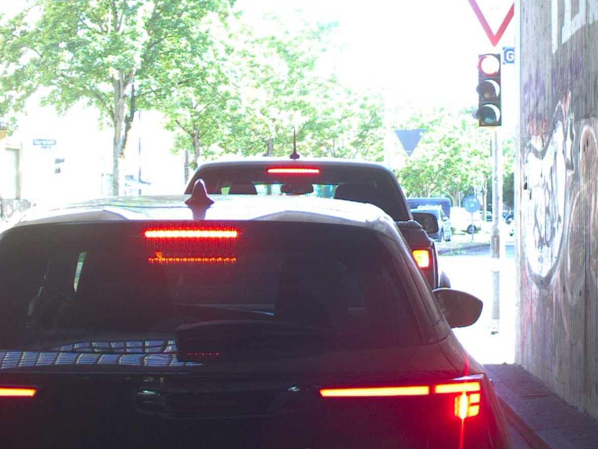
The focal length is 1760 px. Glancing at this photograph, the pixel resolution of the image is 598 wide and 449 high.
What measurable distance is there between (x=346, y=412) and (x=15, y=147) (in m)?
62.4

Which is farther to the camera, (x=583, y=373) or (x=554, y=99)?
(x=554, y=99)

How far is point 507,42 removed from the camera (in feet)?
64.2

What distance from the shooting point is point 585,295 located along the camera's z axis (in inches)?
491

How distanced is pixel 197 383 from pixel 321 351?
12.7 inches

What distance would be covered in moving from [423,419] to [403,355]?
0.94 feet

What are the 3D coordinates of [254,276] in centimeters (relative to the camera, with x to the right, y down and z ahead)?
(-12, 14, 471)

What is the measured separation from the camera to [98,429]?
433 cm

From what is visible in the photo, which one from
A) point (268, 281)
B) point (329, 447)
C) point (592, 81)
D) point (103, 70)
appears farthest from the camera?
point (103, 70)

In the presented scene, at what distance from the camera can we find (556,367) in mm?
14050

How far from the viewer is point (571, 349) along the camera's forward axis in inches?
519

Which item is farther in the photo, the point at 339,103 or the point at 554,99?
the point at 339,103

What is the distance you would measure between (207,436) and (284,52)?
63.0m

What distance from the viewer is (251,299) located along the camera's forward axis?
4.74 m

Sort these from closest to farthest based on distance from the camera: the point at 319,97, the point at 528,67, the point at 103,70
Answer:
the point at 528,67
the point at 103,70
the point at 319,97

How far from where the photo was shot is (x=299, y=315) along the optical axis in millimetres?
4498

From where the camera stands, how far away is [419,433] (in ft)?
14.6

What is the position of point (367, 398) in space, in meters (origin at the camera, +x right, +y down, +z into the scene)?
(0.17, 0.42, 4.31)

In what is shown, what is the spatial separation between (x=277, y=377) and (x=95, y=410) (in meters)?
0.45

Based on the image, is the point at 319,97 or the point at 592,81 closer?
the point at 592,81

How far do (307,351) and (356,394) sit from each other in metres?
0.22

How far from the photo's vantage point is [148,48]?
177 feet

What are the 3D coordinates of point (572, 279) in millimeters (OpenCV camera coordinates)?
(2048, 404, 13137)
